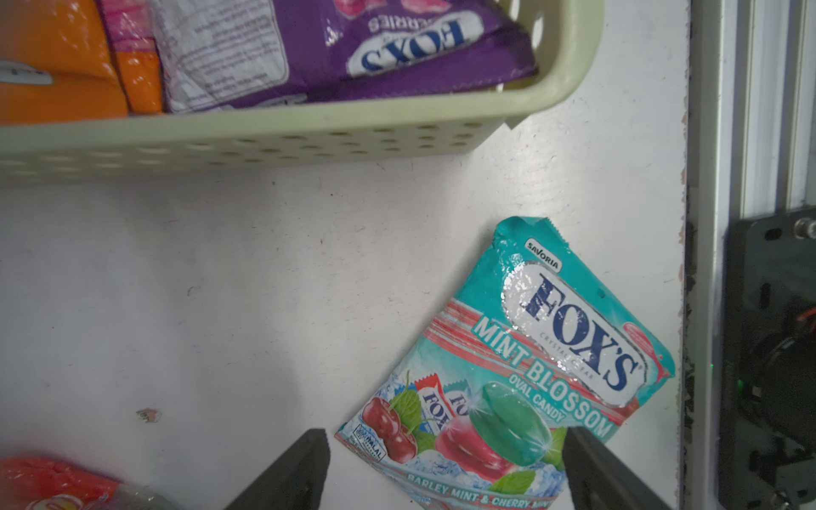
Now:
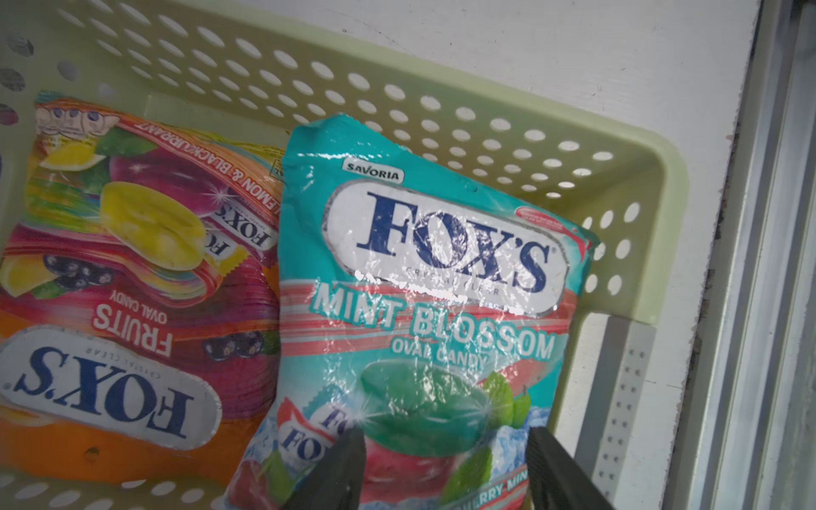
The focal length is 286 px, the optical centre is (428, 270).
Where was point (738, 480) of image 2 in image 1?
out of view
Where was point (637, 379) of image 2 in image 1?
out of view
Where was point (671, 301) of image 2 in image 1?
out of view
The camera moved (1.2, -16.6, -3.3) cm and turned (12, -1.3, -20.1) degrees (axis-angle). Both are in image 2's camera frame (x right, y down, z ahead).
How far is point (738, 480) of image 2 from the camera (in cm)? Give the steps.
Same point in image 1: out of view, so can't triangulate
Estimated depth ≈ 18.9 cm
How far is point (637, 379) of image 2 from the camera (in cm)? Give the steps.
Same point in image 1: out of view, so can't triangulate
Estimated depth ≈ 10.9 cm
